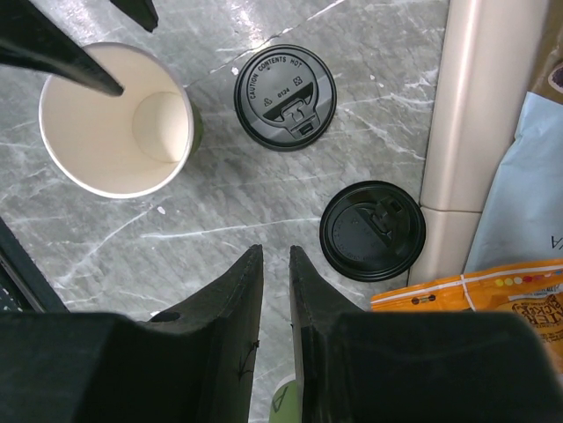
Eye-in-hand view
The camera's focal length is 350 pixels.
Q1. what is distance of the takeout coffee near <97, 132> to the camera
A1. 24.3cm

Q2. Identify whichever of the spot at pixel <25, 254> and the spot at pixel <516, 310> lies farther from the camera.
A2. the spot at pixel <25, 254>

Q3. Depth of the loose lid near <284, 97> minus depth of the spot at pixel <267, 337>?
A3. -6.0cm

